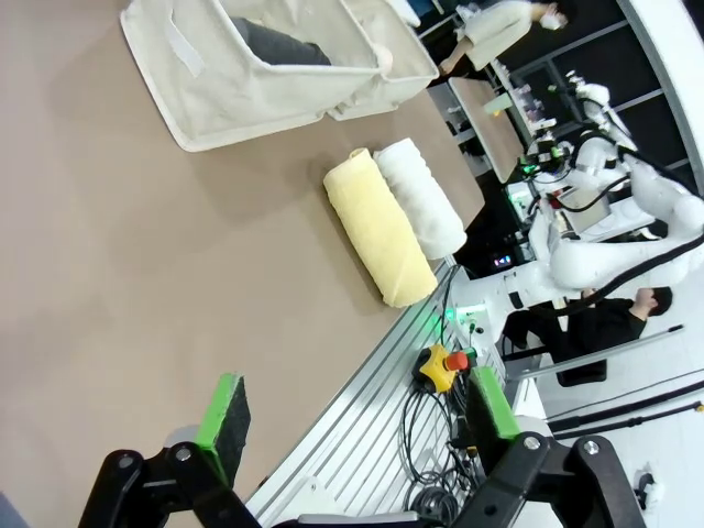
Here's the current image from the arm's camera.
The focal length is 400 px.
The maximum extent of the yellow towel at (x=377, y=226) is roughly 0.209 metres.
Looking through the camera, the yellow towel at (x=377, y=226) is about 0.516 metres away.
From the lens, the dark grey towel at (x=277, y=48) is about 0.435 metres away.
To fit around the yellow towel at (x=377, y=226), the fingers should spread 0.078 metres.
